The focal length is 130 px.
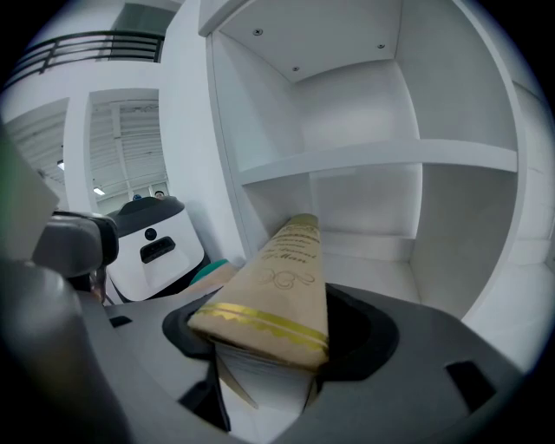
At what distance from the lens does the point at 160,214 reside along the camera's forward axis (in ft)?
1.59

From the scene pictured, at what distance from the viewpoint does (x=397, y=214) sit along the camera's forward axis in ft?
0.79

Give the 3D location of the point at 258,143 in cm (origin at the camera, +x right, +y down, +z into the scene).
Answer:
(-2.5, -10.1, 15.9)

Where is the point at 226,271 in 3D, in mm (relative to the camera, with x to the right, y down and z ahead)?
(-216, 223, 515)

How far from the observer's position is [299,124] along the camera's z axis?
26.8 cm

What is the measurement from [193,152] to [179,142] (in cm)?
24.8

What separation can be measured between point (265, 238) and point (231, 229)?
1.747 feet

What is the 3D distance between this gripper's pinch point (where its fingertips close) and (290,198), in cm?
15.2

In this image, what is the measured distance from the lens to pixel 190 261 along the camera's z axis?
0.59m

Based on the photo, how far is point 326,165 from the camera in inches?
3.45

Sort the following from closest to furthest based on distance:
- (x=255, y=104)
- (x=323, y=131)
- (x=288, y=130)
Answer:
(x=255, y=104) < (x=288, y=130) < (x=323, y=131)

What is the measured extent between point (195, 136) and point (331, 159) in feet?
2.68

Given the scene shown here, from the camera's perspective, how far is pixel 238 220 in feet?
0.54

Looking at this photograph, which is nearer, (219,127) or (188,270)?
(219,127)

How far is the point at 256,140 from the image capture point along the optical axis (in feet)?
0.51

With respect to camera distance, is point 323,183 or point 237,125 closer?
point 237,125

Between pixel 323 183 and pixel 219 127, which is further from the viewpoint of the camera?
pixel 323 183

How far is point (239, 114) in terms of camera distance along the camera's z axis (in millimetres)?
130

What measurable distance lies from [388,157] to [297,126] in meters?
0.26

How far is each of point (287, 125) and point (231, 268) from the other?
55.4 cm

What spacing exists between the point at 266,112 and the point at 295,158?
0.14 meters

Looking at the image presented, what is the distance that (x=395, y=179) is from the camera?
22.4 centimetres

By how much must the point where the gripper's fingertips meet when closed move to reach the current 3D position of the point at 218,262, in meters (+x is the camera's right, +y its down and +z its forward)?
(-0.274, 0.152, 0.476)

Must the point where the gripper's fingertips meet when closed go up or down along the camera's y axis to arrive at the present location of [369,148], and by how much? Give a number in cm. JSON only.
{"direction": "up", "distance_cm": 9.9}

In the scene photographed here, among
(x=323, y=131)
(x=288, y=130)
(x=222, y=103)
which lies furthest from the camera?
(x=323, y=131)

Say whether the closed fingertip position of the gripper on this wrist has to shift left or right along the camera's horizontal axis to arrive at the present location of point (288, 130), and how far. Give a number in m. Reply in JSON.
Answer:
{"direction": "right", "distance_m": 0.028}

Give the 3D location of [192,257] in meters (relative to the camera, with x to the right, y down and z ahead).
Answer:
(-0.447, 0.197, 0.601)
